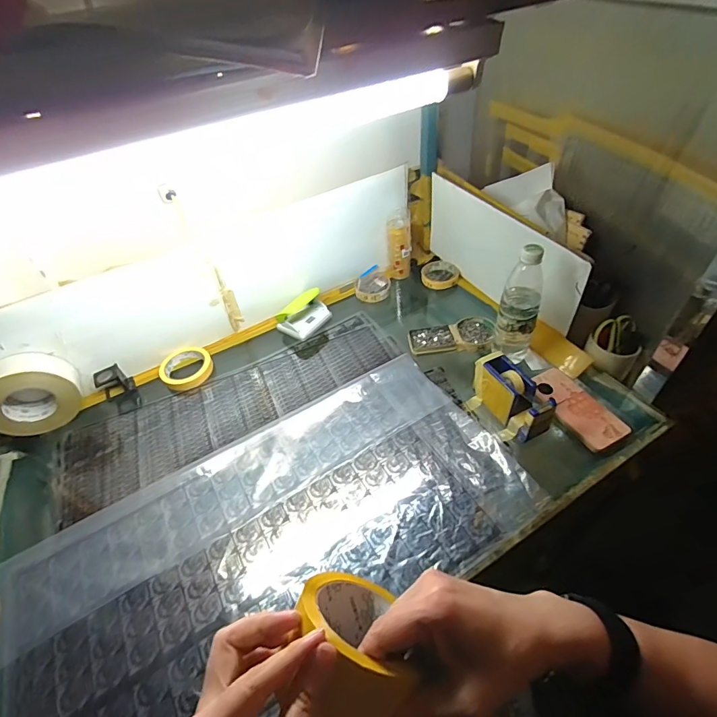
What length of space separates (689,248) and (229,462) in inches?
30.95

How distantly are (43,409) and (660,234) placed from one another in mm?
1107

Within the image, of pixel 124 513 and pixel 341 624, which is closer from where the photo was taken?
pixel 341 624

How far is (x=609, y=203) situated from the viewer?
750 millimetres

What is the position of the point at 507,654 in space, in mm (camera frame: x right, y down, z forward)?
(87, 172, 240)

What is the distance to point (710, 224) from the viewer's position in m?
0.590

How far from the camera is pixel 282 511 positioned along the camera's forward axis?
609mm

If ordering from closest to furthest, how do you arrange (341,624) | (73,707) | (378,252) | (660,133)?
1. (341,624)
2. (73,707)
3. (660,133)
4. (378,252)

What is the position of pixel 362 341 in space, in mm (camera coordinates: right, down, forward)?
(9, -36, 856)

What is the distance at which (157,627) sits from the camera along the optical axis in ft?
1.707

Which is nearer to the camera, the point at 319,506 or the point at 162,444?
the point at 319,506

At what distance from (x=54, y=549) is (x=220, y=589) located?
0.871 feet

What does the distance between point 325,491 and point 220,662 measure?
1.230 ft

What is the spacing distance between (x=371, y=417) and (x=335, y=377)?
0.122m

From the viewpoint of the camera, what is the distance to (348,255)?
101.9cm

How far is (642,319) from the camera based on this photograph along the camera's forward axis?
78.6 cm

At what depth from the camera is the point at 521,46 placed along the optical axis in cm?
78.6

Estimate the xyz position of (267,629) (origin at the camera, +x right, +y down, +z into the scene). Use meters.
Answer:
(-0.058, 0.173, 0.263)

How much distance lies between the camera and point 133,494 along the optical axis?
655 mm

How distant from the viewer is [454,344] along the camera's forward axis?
0.818 meters

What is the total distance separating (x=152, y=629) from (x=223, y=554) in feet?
0.371

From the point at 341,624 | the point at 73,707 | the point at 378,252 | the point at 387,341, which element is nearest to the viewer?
the point at 341,624

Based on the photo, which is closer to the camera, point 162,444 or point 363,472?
point 363,472
